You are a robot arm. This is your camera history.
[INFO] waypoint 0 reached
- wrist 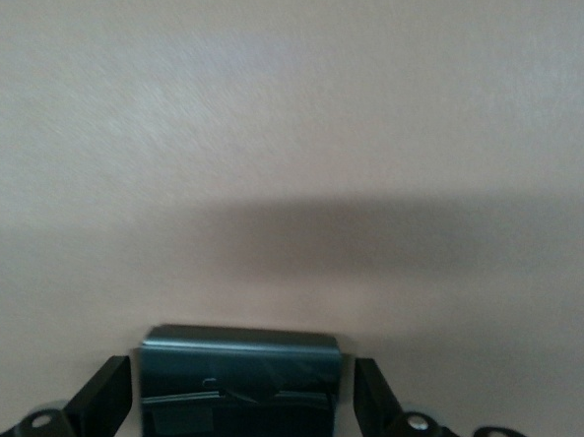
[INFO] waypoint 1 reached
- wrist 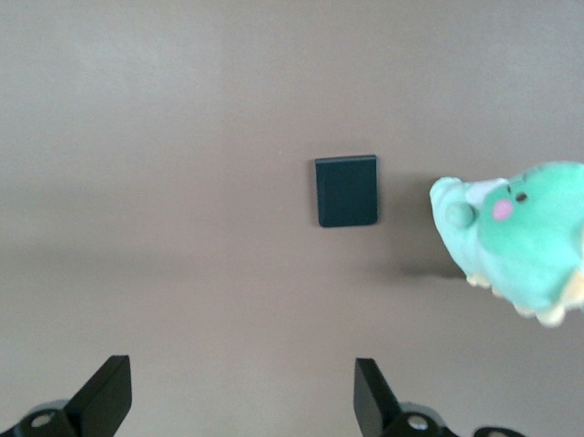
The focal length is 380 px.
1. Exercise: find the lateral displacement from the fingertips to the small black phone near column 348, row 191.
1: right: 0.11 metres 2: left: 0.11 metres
1
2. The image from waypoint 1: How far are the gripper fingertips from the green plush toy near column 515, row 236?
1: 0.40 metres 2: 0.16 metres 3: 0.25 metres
3
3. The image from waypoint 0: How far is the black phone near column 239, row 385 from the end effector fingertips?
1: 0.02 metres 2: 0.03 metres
2
